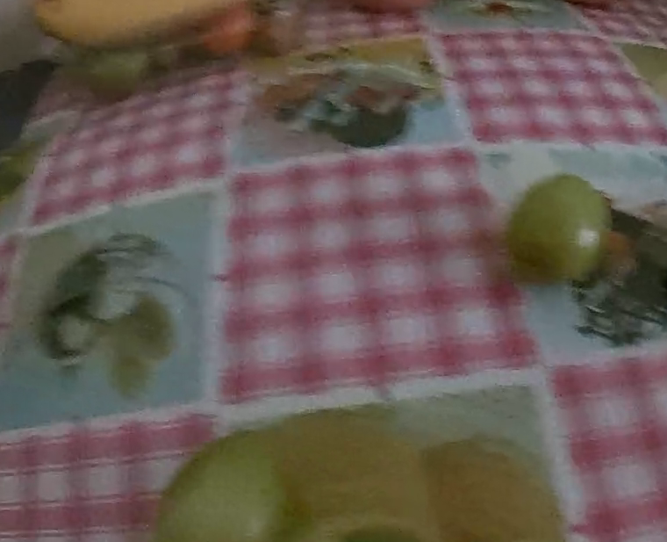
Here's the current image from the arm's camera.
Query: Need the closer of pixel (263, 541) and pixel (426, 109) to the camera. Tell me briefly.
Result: Pixel (263, 541).
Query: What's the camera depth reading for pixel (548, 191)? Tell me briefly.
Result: That's 19 centimetres.
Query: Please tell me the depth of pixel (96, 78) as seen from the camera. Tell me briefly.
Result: Approximately 33 centimetres.
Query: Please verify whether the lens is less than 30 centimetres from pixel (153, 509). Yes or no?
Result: Yes
